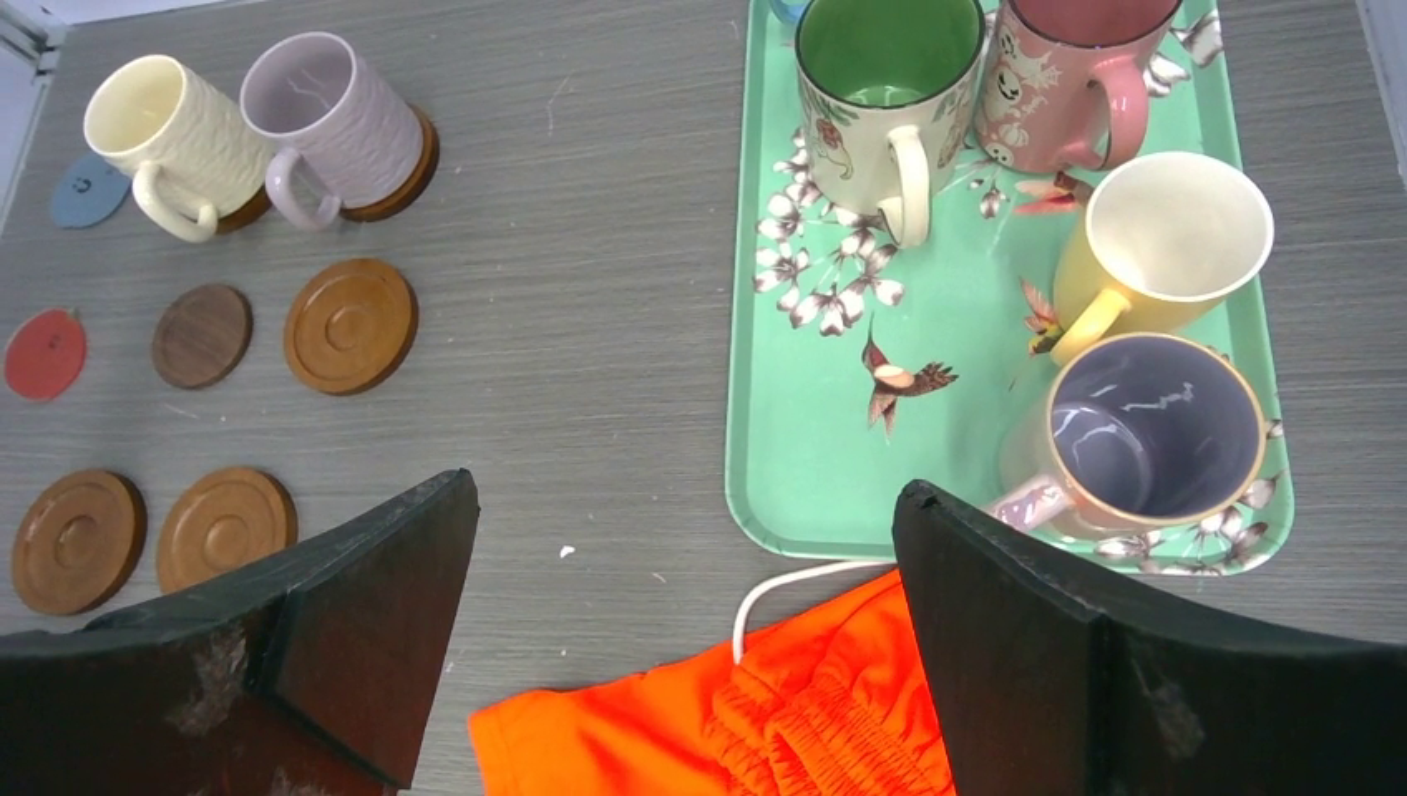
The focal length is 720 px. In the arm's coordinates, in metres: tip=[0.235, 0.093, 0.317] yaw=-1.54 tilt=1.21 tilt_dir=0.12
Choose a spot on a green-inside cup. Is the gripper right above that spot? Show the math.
Green-inside cup: pixel (886, 50)
Where the gripper would land: (796, 594)
Error right in the image ≈ 0.077 m
Error up in the image ≈ 0.327 m
Image right, in the arm's axes = (cos(yaw), sin(yaw)) = (cos(-1.54), sin(-1.54)) = (0.031, -1.000)
Image up, in the arm's axes = (-sin(yaw), cos(yaw)) = (1.000, 0.031)
Move = error right × image right + error up × image up = 0.077 × (0.031, -1.000) + 0.327 × (1.000, 0.031) = (0.329, -0.067) m
New position = tip + move = (0.235, 0.093) + (0.329, -0.067) = (0.564, 0.026) m
Distance to move = √(0.329² + (-0.067)²) = 0.336 m
Lined up (within 0.02 m)? 0.336 ≥ 0.02, so no
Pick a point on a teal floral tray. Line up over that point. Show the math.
Teal floral tray: pixel (833, 440)
Where the gripper would land: (796, 594)
Error right in the image ≈ 0.028 m
Error up in the image ≈ 0.094 m
Image right, in the arm's axes = (cos(yaw), sin(yaw)) = (cos(-1.54), sin(-1.54)) = (0.031, -1.000)
Image up, in the arm's axes = (-sin(yaw), cos(yaw)) = (1.000, 0.031)
Move = error right × image right + error up × image up = 0.028 × (0.031, -1.000) + 0.094 × (1.000, 0.031) = (0.095, -0.025) m
New position = tip + move = (0.235, 0.093) + (0.095, -0.025) = (0.330, 0.068) m
Distance to move = √(0.095² + (-0.025)²) = 0.098 m
Lined up before moving (within 0.02 m)? 0.098 ≥ 0.02, so no
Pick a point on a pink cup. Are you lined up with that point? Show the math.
Pink cup: pixel (1072, 48)
Where the gripper would land: (796, 594)
Error right in the image ≈ 0.161 m
Error up in the image ≈ 0.256 m
Image right, in the arm's axes = (cos(yaw), sin(yaw)) = (cos(-1.54), sin(-1.54)) = (0.031, -1.000)
Image up, in the arm's axes = (-sin(yaw), cos(yaw)) = (1.000, 0.031)
Move = error right × image right + error up × image up = 0.161 × (0.031, -1.000) + 0.256 × (1.000, 0.031) = (0.261, -0.153) m
New position = tip + move = (0.235, 0.093) + (0.261, -0.153) = (0.496, -0.060) m
Distance to move = √(0.261² + (-0.153)²) = 0.303 m
Lined up (within 0.02 m)? 0.303 ≥ 0.02, so no
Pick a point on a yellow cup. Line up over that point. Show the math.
Yellow cup: pixel (1175, 231)
Where the gripper would land: (796, 594)
Error right in the image ≈ 0.216 m
Error up in the image ≈ 0.181 m
Image right, in the arm's axes = (cos(yaw), sin(yaw)) = (cos(-1.54), sin(-1.54)) = (0.031, -1.000)
Image up, in the arm's axes = (-sin(yaw), cos(yaw)) = (1.000, 0.031)
Move = error right × image right + error up × image up = 0.216 × (0.031, -1.000) + 0.181 × (1.000, 0.031) = (0.188, -0.210) m
New position = tip + move = (0.235, 0.093) + (0.188, -0.210) = (0.423, -0.117) m
Distance to move = √(0.188² + (-0.210)²) = 0.282 m
Lined up before moving (within 0.02 m)? 0.282 ≥ 0.02, so no
